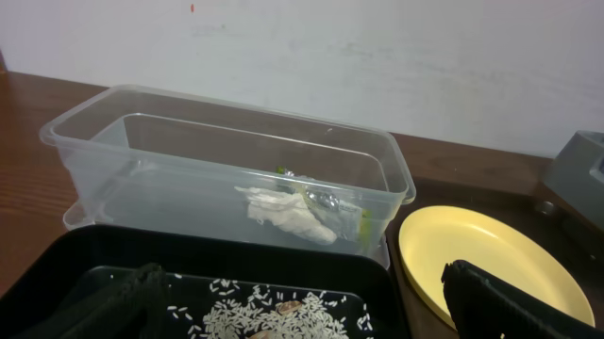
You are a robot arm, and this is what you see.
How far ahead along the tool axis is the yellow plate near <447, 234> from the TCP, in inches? 8.9 in.
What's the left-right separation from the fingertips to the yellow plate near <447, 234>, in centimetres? That's 17.3 cm right.
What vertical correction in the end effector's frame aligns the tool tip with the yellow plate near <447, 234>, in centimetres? The gripper should go 15.9 cm down.
